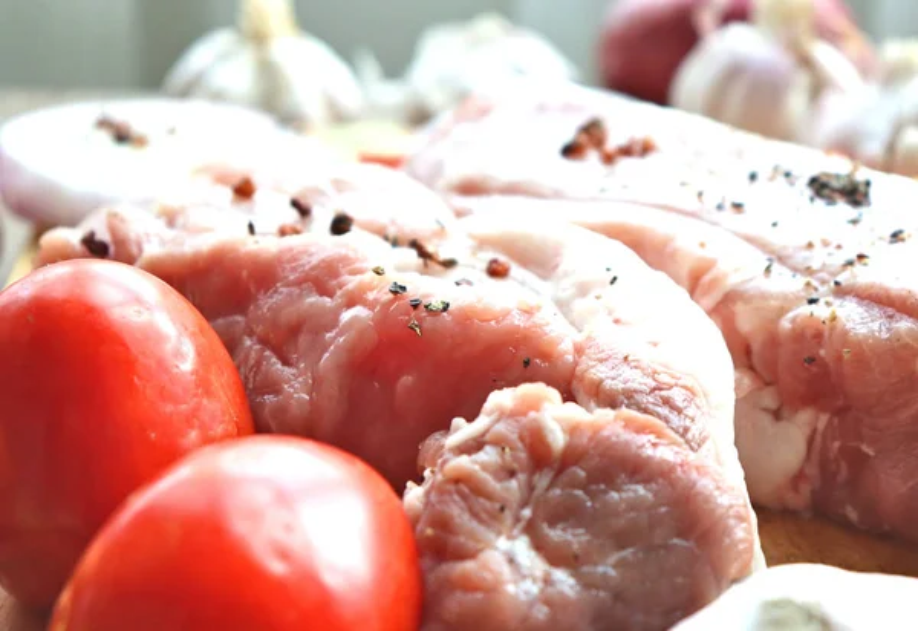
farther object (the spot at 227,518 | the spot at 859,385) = spot at 859,385
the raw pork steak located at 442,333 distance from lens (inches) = 11.8
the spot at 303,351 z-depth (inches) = 12.2
